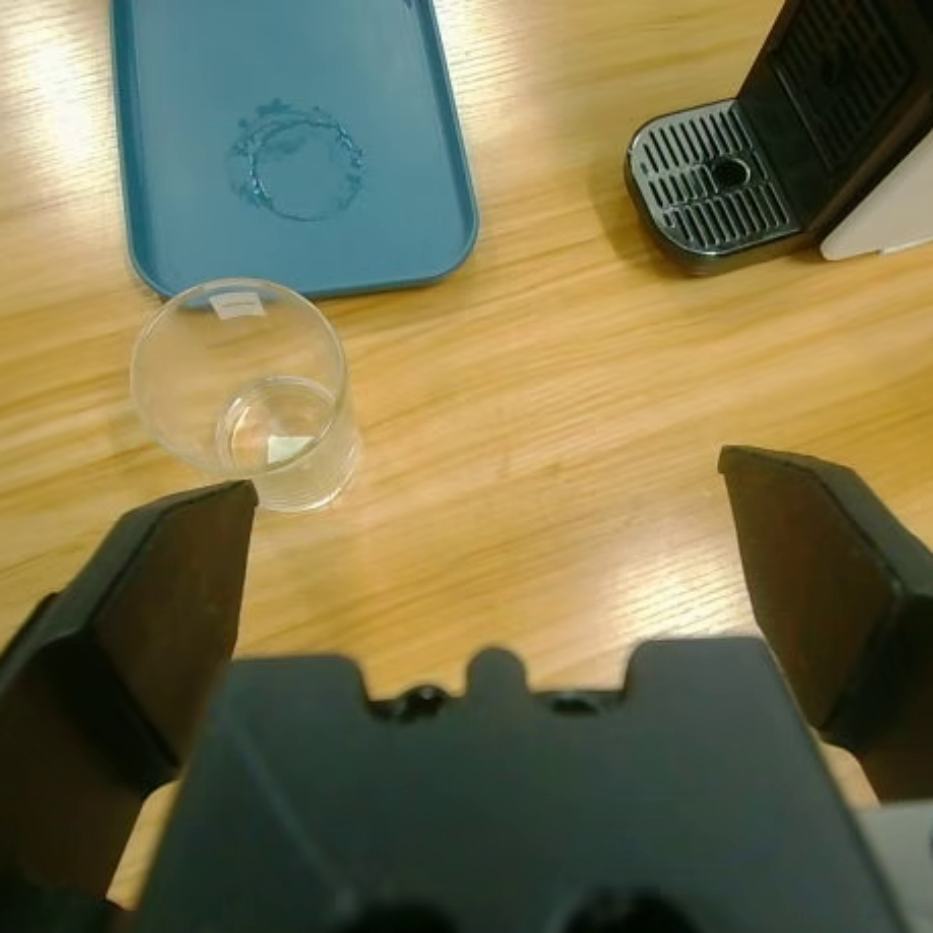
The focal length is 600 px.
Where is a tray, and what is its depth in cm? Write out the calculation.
Pixel: (293, 141)
Opposite edges: (120, 148), (462, 148)
Size in the image = 462 - 120 = 342 px
True size ≈ 17.2 cm
Distance = focal length × true size / size in the image = 600 × 17.2 / 342 = 30.2 cm
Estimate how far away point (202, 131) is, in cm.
31.1
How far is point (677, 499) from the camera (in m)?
0.304
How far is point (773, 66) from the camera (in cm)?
28.6
